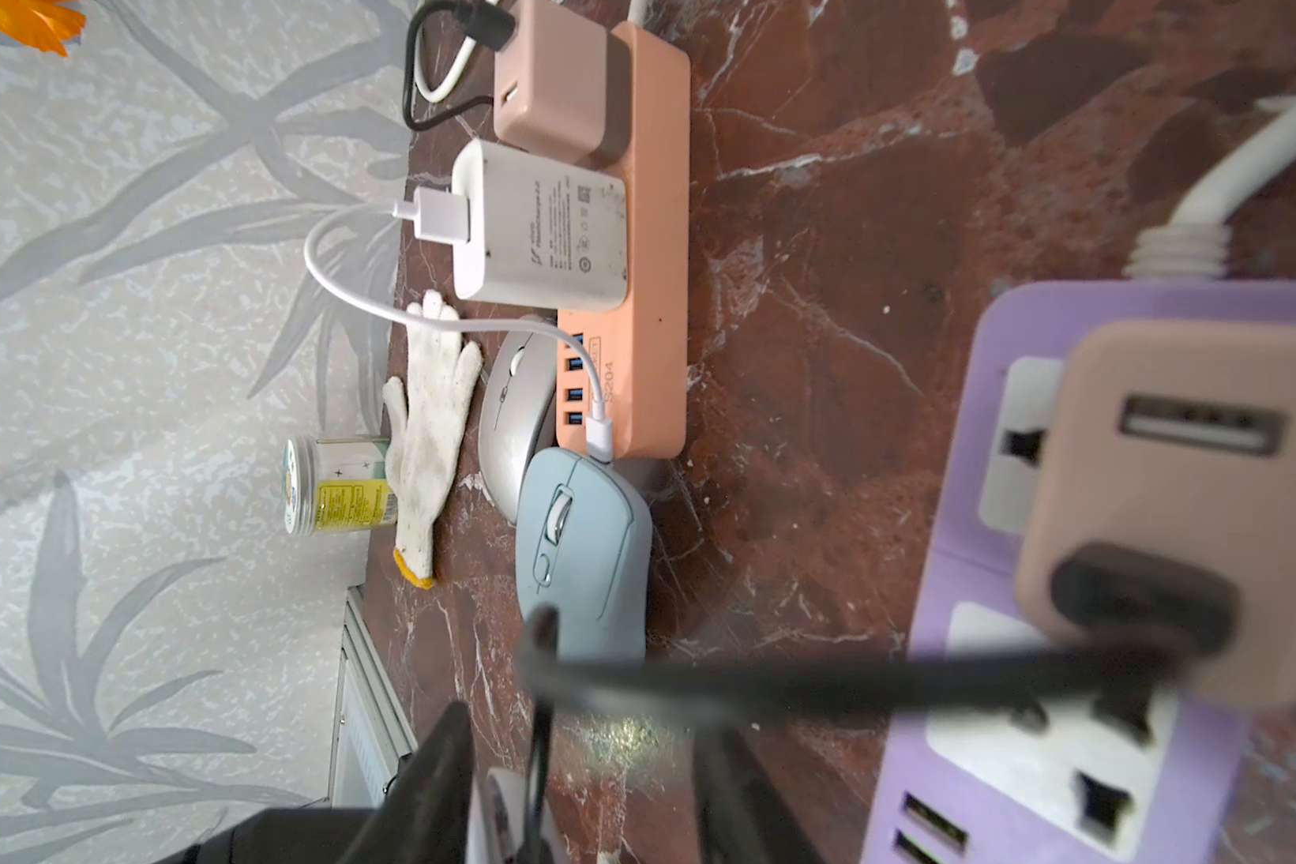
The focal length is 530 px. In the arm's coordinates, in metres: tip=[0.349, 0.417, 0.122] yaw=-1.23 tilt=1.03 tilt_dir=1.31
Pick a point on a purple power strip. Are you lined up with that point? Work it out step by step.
Purple power strip: at (986, 762)
Spot straight below the gripper: (876, 613)
Offset right in the picture ~ 0.036 m
Offset up in the picture ~ -0.016 m
Picture right, in the arm's axes = (cos(yaw), sin(yaw)) = (cos(-1.23), sin(-1.23)) = (0.334, -0.942)
Picture up, in the arm's axes = (-sin(yaw), cos(yaw)) = (0.942, 0.334)
Move = offset right * picture right + offset up * picture up = 0.036 * (0.334, -0.942) + (-0.016) * (0.942, 0.334) = (-0.003, -0.039) m
New position = tip + move = (0.349, 0.417) + (-0.003, -0.039) = (0.346, 0.378) m
Length of the move = sqrt((-0.003)**2 + (-0.039)**2) = 0.039 m
Lined up (within 0.02 m)? 0.039 >= 0.02, so no
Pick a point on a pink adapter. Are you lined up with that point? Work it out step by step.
Pink adapter: at (1192, 509)
Spot straight below the gripper: (876, 613)
Offset right in the picture ~ 0.070 m
Offset up in the picture ~ 0.041 m
Picture right, in the arm's axes = (cos(yaw), sin(yaw)) = (cos(-1.23), sin(-1.23)) = (0.334, -0.942)
Picture up, in the arm's axes = (-sin(yaw), cos(yaw)) = (0.942, 0.334)
Move = offset right * picture right + offset up * picture up = 0.070 * (0.334, -0.942) + 0.041 * (0.942, 0.334) = (0.062, -0.052) m
New position = tip + move = (0.349, 0.417) + (0.062, -0.052) = (0.411, 0.365) m
Length of the move = sqrt(0.062**2 + (-0.052)**2) = 0.081 m
Lined up (within 0.02 m)? 0.081 >= 0.02, so no
